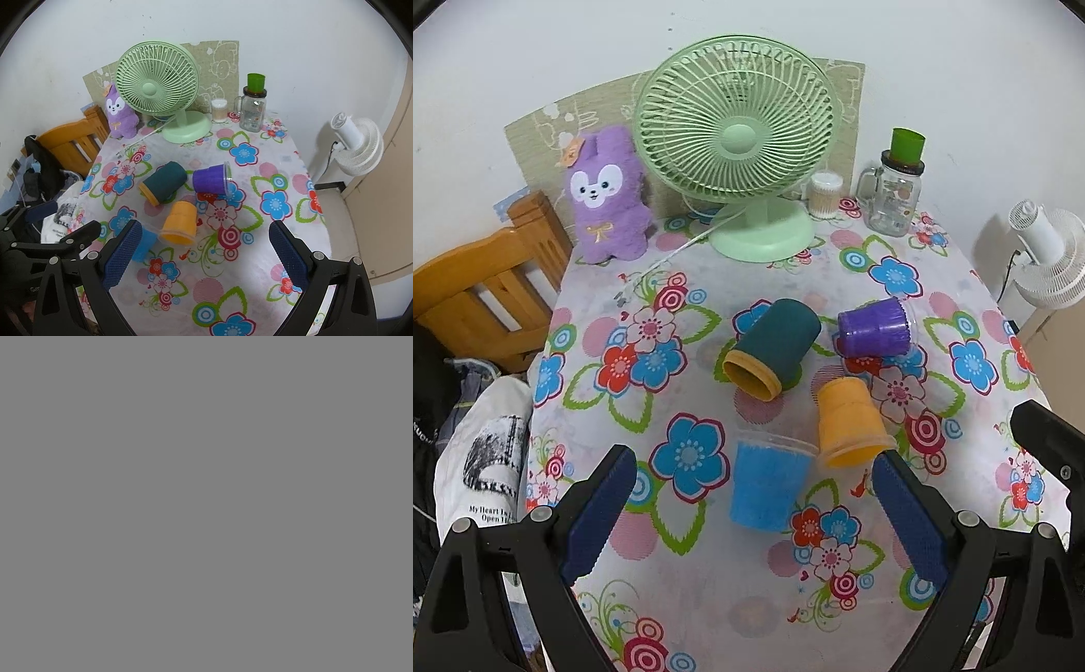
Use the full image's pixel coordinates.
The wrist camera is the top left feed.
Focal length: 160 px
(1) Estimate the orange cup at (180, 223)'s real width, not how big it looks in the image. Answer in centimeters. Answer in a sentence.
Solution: A gripper closing on the orange cup at (180, 223) needs an opening of about 6.0 centimeters.
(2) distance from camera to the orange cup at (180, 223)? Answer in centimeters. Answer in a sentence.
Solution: The distance from the camera to the orange cup at (180, 223) is 27.1 centimeters.
